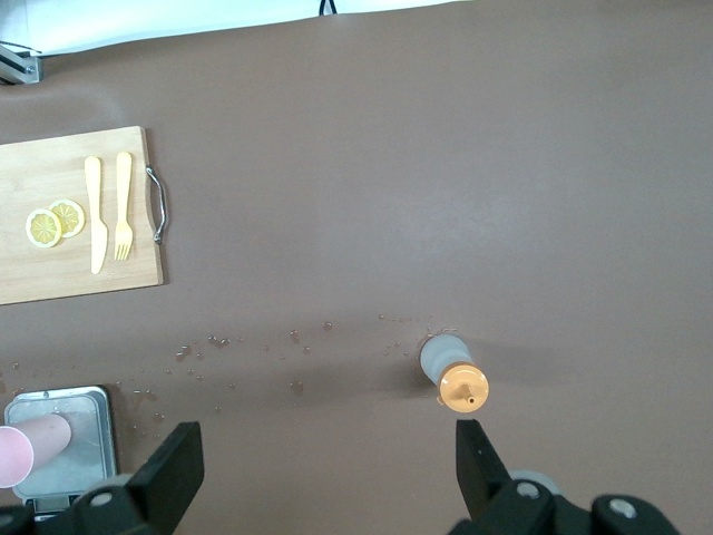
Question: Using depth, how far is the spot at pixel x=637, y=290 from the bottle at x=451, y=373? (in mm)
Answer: 344

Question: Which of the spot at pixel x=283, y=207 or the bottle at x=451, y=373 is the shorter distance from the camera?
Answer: bottle at x=451, y=373

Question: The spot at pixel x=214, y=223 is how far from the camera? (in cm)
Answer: 64.9

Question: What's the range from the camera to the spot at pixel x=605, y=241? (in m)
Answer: 0.615

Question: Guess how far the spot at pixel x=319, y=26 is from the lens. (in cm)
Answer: 63.7

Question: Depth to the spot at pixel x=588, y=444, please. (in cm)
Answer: 62.0

